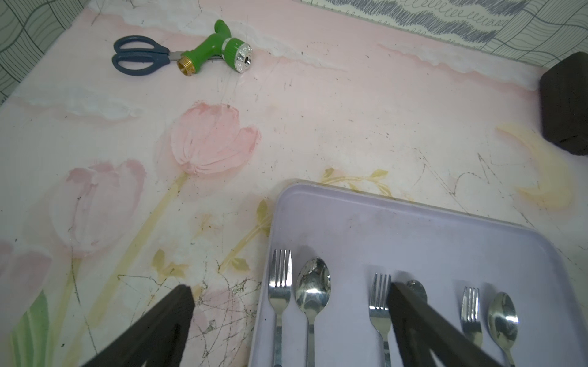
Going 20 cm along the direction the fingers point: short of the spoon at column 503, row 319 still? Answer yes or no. no
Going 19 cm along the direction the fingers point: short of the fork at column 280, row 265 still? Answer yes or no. no
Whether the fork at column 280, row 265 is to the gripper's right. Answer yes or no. no
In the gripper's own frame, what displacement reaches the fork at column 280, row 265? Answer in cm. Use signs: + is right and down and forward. -1.1, 9.0, 9.7
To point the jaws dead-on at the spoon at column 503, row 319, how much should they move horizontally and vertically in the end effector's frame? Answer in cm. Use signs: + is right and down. 23.9, 14.9
